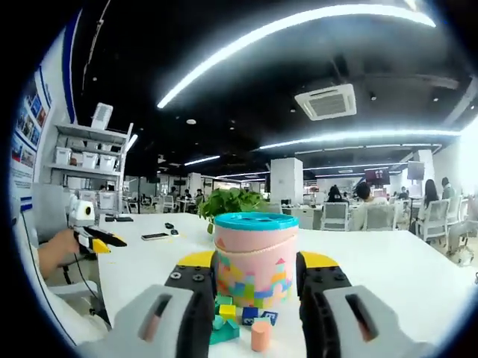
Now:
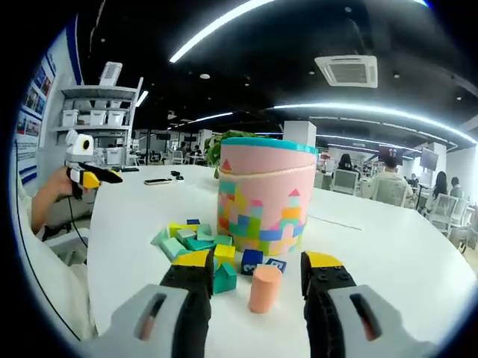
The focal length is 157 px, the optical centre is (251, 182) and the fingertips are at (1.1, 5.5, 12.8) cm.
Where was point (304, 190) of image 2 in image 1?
[288, 257]
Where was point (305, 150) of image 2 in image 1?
[287, 226]
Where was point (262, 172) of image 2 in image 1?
[252, 250]
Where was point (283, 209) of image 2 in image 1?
[272, 274]
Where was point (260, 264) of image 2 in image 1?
[256, 318]
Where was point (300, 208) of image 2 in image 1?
[286, 271]
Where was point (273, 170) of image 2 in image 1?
[261, 248]
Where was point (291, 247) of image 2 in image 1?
[282, 299]
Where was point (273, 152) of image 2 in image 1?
[260, 234]
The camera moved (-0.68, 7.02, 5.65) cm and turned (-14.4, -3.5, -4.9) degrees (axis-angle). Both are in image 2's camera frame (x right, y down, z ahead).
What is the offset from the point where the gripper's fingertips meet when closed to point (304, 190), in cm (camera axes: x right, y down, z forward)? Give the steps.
Match in image 1: (288, 257)
Lens distortion: too large to triangulate
Estimated depth ≈ 25.8 cm
Right of the camera ≈ 9.1 cm
Down from the camera ≈ 1.4 cm
From the fingertips = (right, down, depth) - fingertips = (9.1, 1.4, 25.8) - (1.1, 5.5, 12.8) = (8.0, -4.1, 13.0) cm
Would closing now pinch that exact spot? no
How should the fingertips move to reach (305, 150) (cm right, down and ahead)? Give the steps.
Match in image 1: (287, 226)
Lens distortion: too large to triangulate
Estimated depth ≈ 24.3 cm
Right of the camera ≈ 8.9 cm
Down from the camera ≈ -5.2 cm
From the fingertips = (right, down, depth) - fingertips = (8.9, -5.2, 24.3) - (1.1, 5.5, 12.8) = (7.8, -10.7, 11.5) cm
Would closing now pinch that exact spot? no
